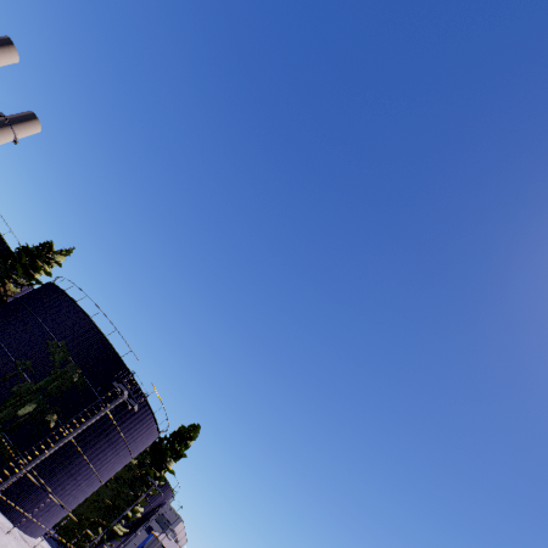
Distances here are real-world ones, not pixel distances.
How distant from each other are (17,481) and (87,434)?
5210 mm

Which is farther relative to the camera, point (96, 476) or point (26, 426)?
point (96, 476)

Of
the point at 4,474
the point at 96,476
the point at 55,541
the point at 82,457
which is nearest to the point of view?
the point at 4,474

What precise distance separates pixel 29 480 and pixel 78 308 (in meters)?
13.1

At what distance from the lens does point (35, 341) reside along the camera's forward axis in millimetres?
28170

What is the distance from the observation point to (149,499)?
44.2 meters

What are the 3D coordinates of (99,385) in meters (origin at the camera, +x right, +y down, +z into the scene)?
(-13.76, 8.85, 28.77)

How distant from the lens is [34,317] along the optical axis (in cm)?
2968

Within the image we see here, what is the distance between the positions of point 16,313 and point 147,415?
13.6 m

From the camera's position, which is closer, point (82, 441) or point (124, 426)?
point (82, 441)

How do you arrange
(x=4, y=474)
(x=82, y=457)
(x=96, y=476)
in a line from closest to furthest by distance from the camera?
1. (x=4, y=474)
2. (x=82, y=457)
3. (x=96, y=476)

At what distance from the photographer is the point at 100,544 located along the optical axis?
4012 cm

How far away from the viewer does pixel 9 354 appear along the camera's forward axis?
27.0 meters

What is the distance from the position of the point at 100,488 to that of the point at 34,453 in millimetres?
15703

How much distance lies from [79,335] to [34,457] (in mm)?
9201

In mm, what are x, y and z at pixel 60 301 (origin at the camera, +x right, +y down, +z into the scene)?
(-17948, 2473, 31192)

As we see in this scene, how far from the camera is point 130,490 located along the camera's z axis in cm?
3920

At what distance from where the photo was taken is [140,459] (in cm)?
4133

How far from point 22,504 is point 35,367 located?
9697mm

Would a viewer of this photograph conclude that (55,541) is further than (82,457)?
Yes

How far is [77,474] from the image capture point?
27.9 meters

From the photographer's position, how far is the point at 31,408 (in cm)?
2516

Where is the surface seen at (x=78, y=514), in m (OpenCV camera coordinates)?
(-19.38, 23.83, 34.93)
